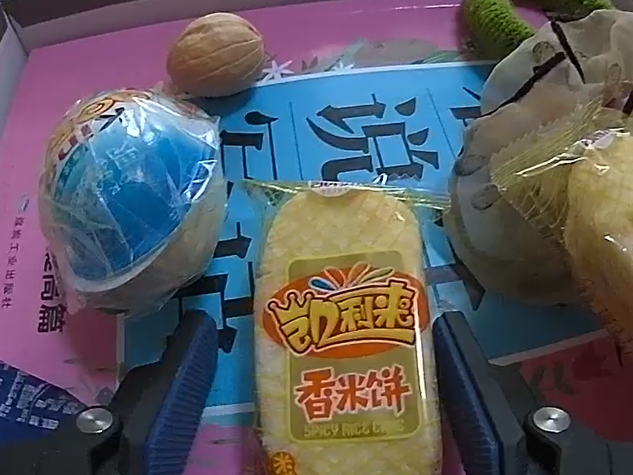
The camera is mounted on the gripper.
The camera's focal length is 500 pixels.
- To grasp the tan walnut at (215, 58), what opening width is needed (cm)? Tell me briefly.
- Edge to edge, the tan walnut at (215, 58) spans 3.5cm.
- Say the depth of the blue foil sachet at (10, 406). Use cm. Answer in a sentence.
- Measured from the camera, the blue foil sachet at (10, 406) is 9.6cm away.
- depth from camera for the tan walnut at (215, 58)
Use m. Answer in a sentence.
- The distance between the lens and the tan walnut at (215, 58) is 0.163m.
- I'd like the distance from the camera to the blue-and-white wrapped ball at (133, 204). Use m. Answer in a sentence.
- The distance between the lens and the blue-and-white wrapped ball at (133, 204) is 0.096m.
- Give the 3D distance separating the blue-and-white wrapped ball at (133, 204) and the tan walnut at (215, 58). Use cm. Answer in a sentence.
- Measured in 3D, the distance from the blue-and-white wrapped ball at (133, 204) to the tan walnut at (215, 58) is 8.2cm.
